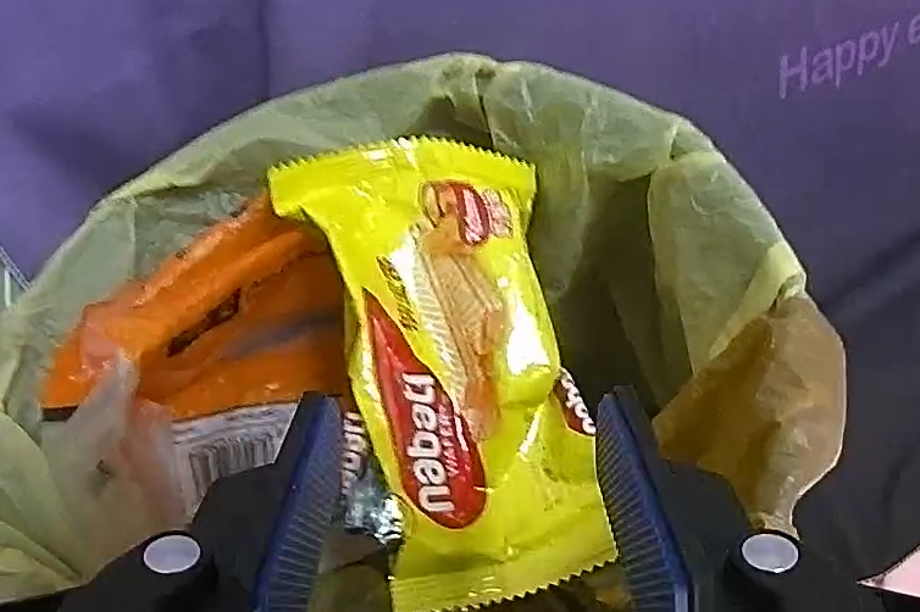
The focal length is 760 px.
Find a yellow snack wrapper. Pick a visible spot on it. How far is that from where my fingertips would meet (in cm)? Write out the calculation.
Where the fingertips would meet: pixel (470, 432), depth ~ 12.9 cm
Yellow snack wrapper: pixel (481, 429), depth ~ 17.4 cm
Ahead = object depth - fingertip depth = 17.4 - 12.9 = 4.5 cm
Right of the fingertips ~ 0.3 cm
Down from the fingertips ~ 1.2 cm
Distance = sqrt(ahead**2 + right**2 + down**2) = sqrt(4.5**2 + 0.3**2 + 1.2**2) = 4.7 cm
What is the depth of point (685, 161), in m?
0.18
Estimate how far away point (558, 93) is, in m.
0.21
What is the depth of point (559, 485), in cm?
17.5
